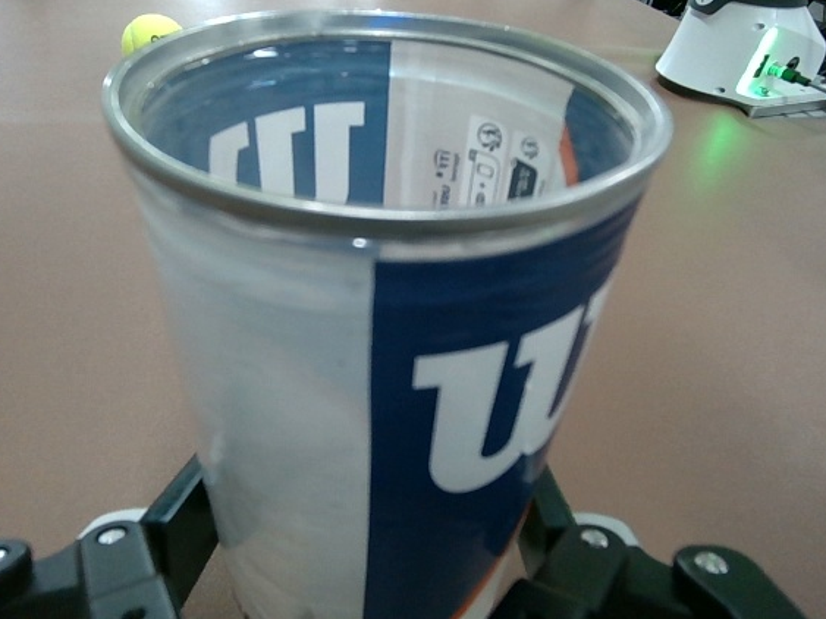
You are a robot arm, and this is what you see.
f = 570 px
Looking at this frame, how far are the fingertips from the can? Answer in centimeters. Number only. 9.5
